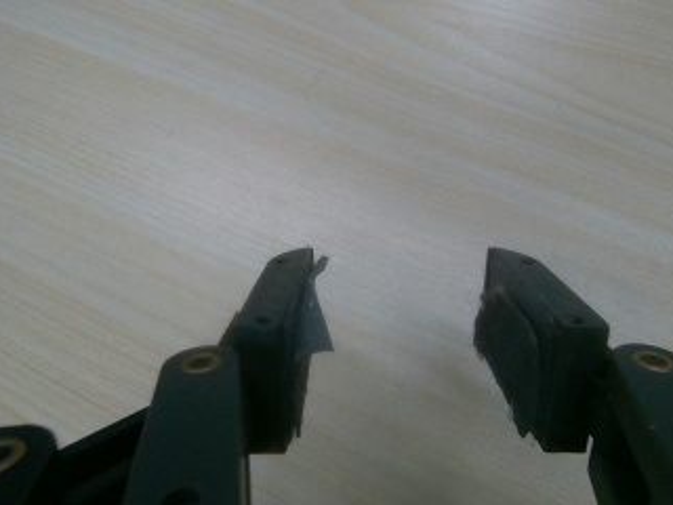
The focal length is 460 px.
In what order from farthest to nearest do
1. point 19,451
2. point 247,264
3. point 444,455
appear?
1. point 247,264
2. point 444,455
3. point 19,451

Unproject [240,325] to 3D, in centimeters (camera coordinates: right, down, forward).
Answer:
(-1.5, 1.1, 7.3)

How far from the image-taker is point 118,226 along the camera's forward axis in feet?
0.524

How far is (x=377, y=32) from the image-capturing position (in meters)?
0.175

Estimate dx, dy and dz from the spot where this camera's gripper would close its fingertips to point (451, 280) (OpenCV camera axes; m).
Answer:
(0.022, 0.003, 0.031)

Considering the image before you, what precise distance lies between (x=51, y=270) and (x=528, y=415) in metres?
0.153

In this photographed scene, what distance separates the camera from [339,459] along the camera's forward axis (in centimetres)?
13.0

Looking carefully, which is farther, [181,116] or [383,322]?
[181,116]

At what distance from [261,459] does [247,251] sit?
0.209 feet

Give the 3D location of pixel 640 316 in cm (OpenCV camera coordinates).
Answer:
(9.2, 2.0, 13.4)

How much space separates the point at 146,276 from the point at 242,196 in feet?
0.135

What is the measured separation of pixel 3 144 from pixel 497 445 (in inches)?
7.87

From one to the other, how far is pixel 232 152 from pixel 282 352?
0.110m

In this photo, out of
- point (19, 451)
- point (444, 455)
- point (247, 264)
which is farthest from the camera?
point (247, 264)

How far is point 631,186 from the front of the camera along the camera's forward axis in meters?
0.146

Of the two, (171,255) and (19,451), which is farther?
(171,255)

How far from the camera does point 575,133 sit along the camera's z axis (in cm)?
15.4

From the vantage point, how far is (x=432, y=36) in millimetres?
172

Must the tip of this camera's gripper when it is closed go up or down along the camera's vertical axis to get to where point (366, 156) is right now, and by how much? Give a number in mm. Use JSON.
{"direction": "up", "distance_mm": 40}

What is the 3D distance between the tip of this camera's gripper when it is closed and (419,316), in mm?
34

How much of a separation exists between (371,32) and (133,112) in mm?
95

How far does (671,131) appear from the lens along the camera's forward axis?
5.93 inches

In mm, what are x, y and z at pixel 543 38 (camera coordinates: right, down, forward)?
(78, -80, 167)

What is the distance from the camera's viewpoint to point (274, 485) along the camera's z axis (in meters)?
0.130

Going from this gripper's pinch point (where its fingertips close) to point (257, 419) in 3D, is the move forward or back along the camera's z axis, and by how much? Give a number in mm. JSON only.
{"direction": "back", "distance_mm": 39}

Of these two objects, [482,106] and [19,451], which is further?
[482,106]

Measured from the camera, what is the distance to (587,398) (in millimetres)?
71
